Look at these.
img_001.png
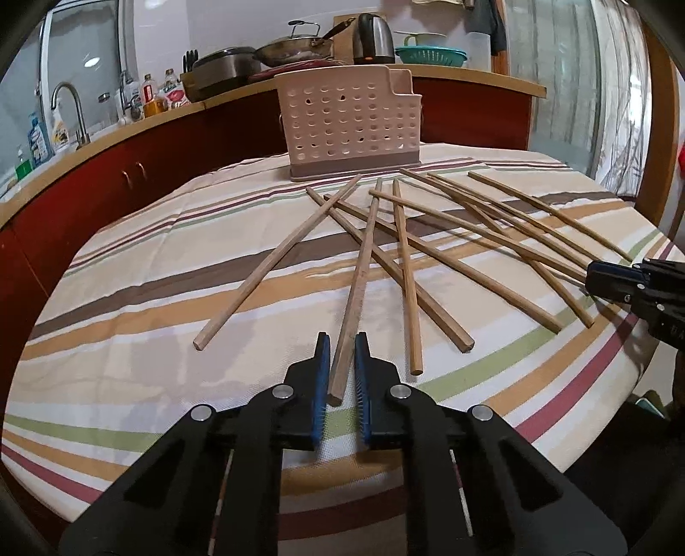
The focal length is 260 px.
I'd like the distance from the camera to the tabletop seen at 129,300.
approximately 17.3 cm
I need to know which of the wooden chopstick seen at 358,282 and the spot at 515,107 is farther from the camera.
the spot at 515,107
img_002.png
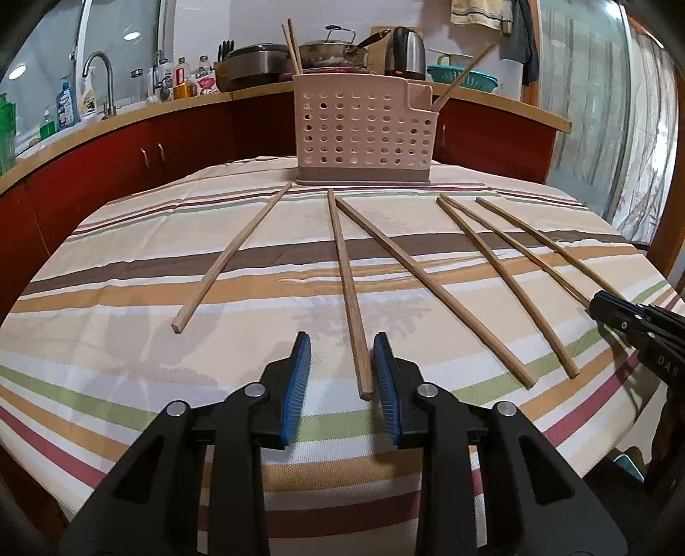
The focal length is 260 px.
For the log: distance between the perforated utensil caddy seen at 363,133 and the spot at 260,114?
approximately 70.7 cm
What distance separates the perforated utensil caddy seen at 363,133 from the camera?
approximately 28.4 cm
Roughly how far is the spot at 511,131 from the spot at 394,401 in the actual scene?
approximately 77.0 cm
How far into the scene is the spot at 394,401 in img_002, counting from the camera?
approximately 7.1 cm
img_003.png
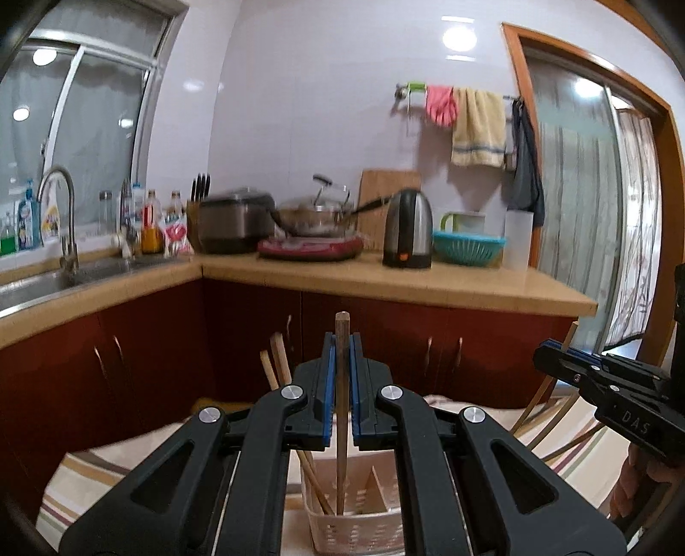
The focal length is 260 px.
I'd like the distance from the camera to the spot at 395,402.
approximately 7.1 cm
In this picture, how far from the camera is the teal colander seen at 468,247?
approximately 77.1 cm
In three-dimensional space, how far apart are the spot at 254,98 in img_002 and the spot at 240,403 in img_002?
approximately 98.8 cm
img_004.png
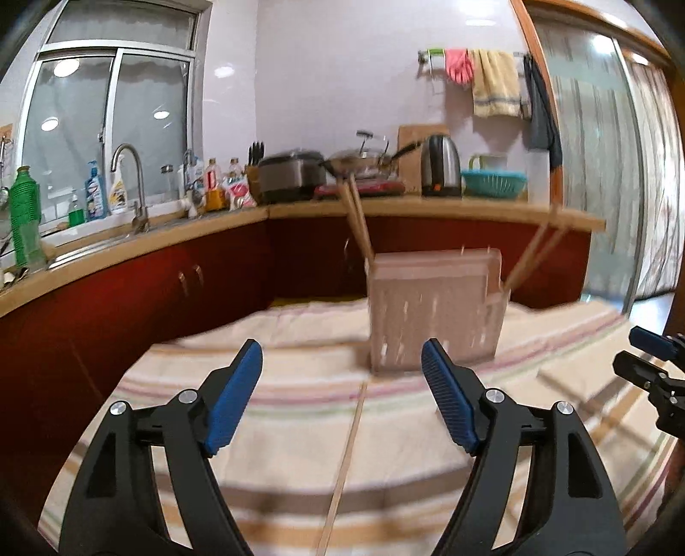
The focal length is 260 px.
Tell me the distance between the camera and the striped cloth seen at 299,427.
approximately 24.8 cm
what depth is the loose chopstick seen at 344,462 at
approximately 20.4 cm
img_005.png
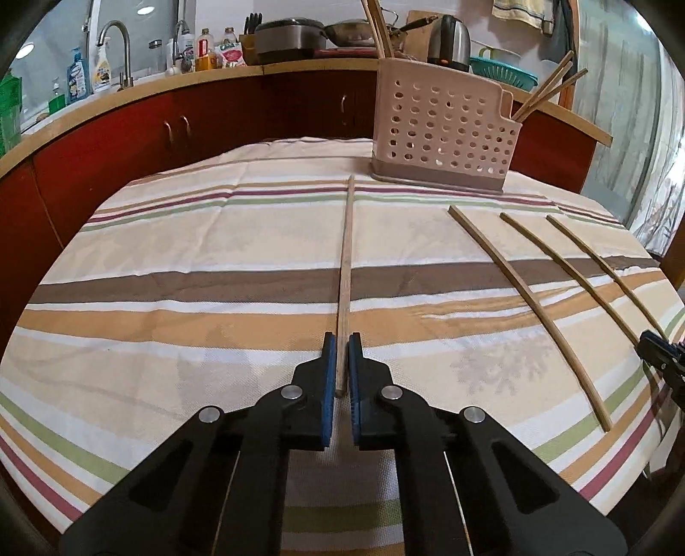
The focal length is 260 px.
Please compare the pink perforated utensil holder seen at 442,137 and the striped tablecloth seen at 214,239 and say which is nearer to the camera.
the striped tablecloth
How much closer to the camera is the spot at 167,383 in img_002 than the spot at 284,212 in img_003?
71.7 cm
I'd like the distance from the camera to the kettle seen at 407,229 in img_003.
approximately 68.5 cm
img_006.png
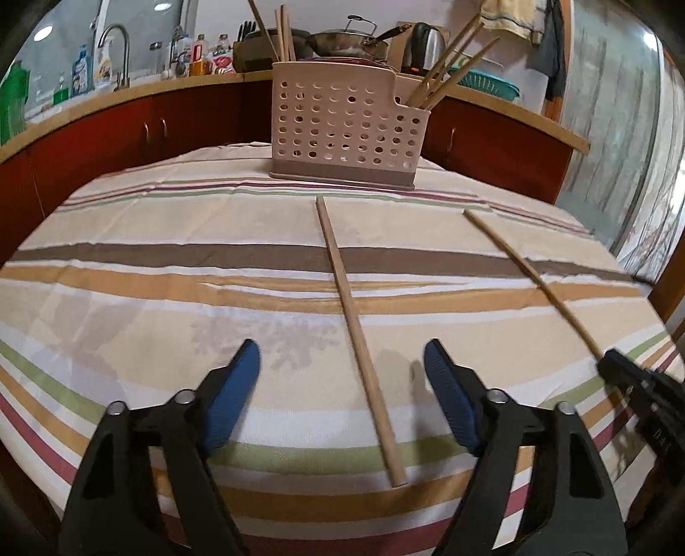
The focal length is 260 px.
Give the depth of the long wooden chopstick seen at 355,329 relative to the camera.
approximately 14.1 cm
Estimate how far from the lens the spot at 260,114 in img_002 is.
approximately 77.4 cm
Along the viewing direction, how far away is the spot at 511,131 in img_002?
approximately 53.1 cm
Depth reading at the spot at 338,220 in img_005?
approximately 21.8 cm
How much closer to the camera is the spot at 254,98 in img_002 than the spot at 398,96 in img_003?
22.4 cm
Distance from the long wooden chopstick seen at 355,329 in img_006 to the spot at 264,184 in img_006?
approximately 21.7 cm
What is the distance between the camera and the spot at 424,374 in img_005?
approximately 12.1 cm
